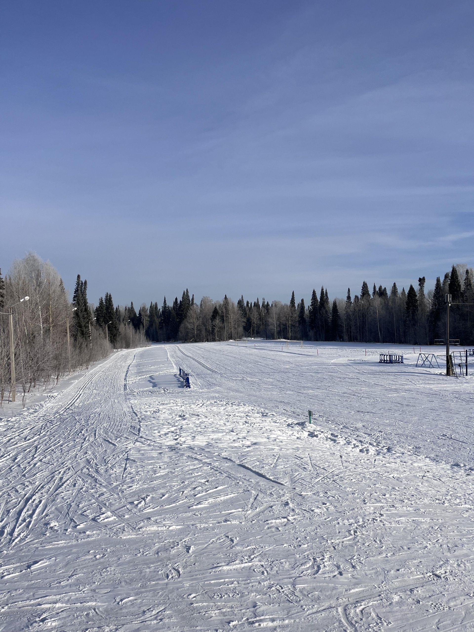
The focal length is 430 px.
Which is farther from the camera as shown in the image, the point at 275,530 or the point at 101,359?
the point at 101,359

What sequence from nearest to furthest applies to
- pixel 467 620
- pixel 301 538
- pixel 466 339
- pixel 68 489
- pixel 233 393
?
pixel 467 620
pixel 301 538
pixel 68 489
pixel 233 393
pixel 466 339

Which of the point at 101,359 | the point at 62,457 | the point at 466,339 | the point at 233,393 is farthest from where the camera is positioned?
the point at 466,339

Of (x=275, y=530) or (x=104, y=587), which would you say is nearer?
(x=104, y=587)

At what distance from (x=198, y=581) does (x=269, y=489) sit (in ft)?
10.0

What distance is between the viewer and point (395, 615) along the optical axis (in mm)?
4098

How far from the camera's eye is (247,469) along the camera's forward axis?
28.9 feet

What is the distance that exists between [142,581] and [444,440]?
9.14 m

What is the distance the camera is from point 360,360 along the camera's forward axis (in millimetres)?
41812

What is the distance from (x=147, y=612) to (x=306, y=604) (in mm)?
1571

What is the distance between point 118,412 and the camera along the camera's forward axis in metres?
16.5

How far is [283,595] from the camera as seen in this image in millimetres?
4418

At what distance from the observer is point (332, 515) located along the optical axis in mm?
6383

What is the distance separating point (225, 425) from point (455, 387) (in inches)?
561

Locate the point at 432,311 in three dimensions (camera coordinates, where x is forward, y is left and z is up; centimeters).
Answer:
(7962, -3650, 76)

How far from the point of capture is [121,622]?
4.00 metres

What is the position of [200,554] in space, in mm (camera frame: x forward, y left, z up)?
(5277, 448, -2957)

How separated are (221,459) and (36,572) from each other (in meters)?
5.02

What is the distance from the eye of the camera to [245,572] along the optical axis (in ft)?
15.8

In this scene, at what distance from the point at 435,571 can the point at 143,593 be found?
328 centimetres

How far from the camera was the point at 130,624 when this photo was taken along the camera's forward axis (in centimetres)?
397

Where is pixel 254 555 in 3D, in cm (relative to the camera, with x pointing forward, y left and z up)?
(522, -22, -294)

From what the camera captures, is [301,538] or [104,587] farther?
[301,538]
